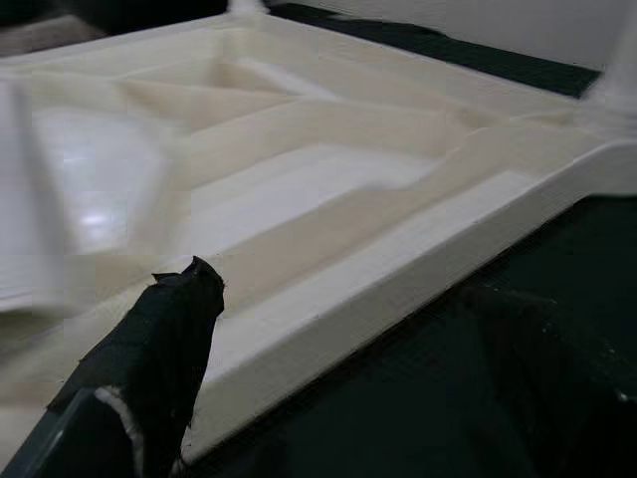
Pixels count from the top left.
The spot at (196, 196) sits 238 millimeters from the camera.
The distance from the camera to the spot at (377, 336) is 160 millimeters.
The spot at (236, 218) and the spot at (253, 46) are 278 millimeters apart.
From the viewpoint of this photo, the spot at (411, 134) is 248 millimeters away.
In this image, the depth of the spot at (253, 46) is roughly 422 millimeters.
